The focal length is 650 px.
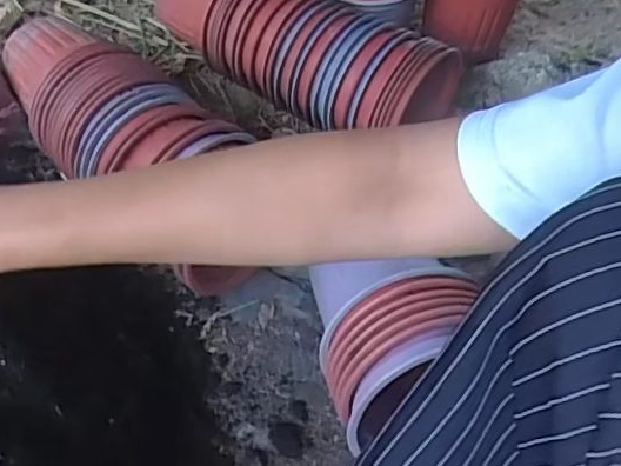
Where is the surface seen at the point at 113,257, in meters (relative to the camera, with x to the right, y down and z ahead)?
(-0.109, 0.013, 0.357)

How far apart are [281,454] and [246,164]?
0.39 m

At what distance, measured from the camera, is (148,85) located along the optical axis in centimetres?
74.1

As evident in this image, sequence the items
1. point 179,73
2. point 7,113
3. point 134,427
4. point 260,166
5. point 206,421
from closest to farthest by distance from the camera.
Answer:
point 260,166 → point 134,427 → point 206,421 → point 7,113 → point 179,73

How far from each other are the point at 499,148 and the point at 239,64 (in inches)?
26.83

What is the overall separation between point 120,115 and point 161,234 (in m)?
0.41

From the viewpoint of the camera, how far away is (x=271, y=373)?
702 millimetres

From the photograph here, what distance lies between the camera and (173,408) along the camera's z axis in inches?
24.97

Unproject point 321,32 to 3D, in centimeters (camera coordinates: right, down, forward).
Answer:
(1.5, -26.3, 84.8)

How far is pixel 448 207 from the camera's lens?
0.34 meters

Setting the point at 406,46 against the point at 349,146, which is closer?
the point at 349,146

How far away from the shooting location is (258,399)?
0.68 m

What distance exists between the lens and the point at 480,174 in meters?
0.31

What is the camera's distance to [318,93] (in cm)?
85.9

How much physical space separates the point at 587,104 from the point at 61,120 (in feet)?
2.00

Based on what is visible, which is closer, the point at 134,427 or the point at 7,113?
the point at 134,427

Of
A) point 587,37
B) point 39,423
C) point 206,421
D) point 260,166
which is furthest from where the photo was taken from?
point 587,37

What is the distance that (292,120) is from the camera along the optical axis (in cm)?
97.4

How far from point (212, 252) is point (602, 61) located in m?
1.00

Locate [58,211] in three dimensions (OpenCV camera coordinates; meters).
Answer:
(-0.135, -0.011, 0.341)

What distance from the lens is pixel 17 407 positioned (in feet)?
1.68

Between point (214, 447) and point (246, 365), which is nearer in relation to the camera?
point (214, 447)

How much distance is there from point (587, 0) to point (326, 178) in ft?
3.99
